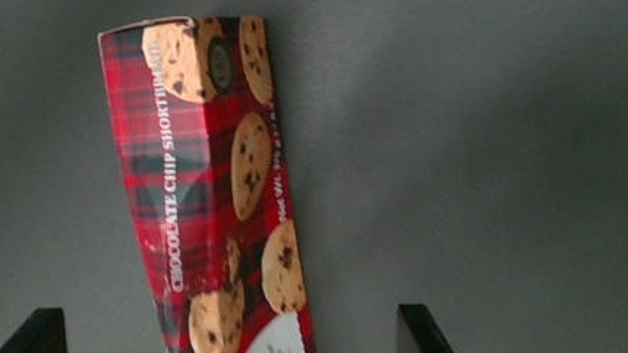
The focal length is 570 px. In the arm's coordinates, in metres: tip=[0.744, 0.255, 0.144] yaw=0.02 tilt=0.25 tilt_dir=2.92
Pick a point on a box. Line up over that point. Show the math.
Box: at (215, 192)
Where the gripper would land: (311, 195)
Gap right in the image ≈ -0.024 m
Gap up in the image ≈ 0.019 m
Image right, in the arm's axes = (cos(yaw), sin(yaw)) = (cos(0.02), sin(0.02)) = (1.000, 0.020)
Image up, in the arm's axes = (-sin(yaw), cos(yaw)) = (-0.020, 1.000)
Move = gap right * image right + gap up * image up = -0.024 * (1.000, 0.020) + 0.019 * (-0.020, 1.000) = (-0.024, 0.019) m
New position = tip + move = (0.744, 0.255) + (-0.024, 0.019) = (0.720, 0.274) m
Length of the move = sqrt((-0.024)^2 + 0.019^2) = 0.031 m
Lined up before moving (within 0.02 m)? 0.031 >= 0.02, so no
